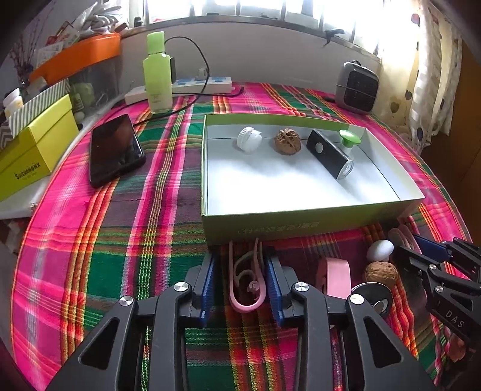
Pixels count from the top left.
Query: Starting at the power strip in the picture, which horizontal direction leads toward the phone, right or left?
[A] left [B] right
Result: [A] left
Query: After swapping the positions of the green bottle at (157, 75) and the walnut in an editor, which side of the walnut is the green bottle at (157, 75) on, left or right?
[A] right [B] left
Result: [A] right
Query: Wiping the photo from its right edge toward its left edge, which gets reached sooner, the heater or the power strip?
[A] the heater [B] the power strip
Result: [A] the heater
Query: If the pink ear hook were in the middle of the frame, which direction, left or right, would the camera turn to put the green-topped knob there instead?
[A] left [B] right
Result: [B] right
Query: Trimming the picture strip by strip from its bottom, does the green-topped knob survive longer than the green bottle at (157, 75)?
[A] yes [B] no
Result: [B] no
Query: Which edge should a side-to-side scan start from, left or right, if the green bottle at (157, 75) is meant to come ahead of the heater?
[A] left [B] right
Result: [A] left
